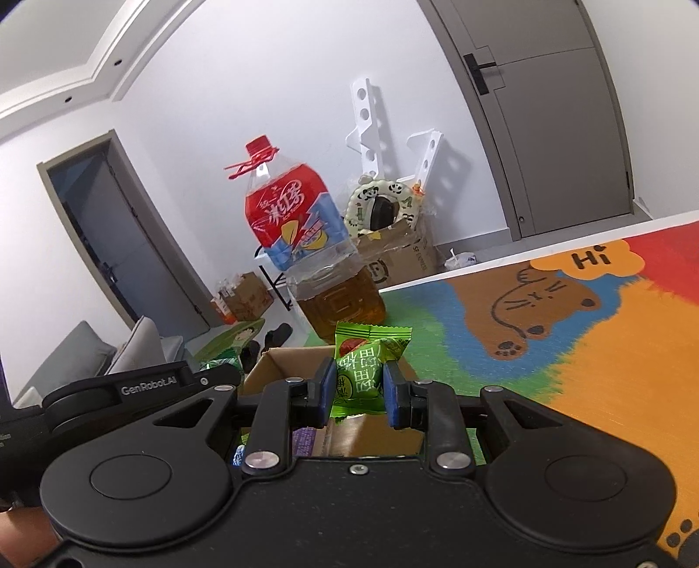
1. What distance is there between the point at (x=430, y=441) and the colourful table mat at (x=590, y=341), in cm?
28.7
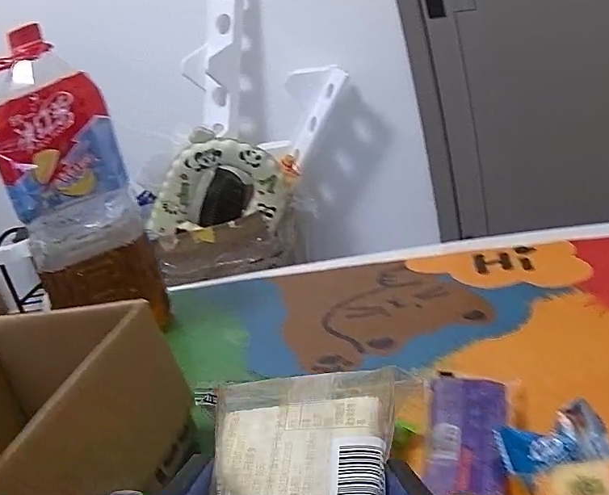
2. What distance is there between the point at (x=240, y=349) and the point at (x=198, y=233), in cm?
131.7
